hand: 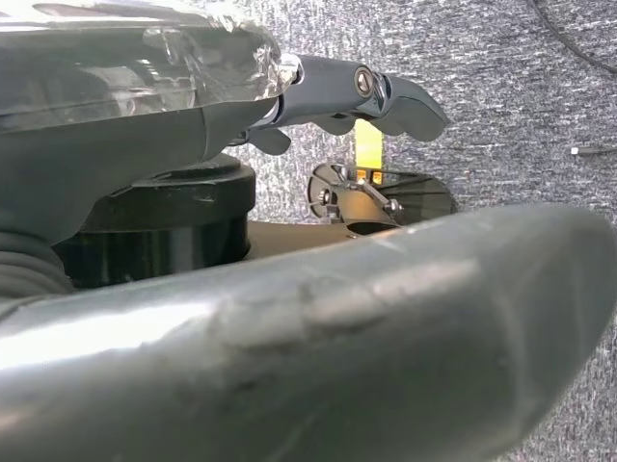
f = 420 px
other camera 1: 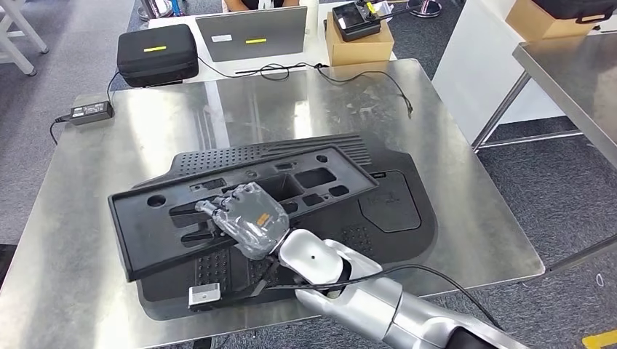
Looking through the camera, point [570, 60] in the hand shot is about 48.6 cm away.
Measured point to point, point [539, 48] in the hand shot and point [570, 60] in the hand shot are 4.1 cm apart.
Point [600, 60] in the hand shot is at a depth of 47.8 cm.
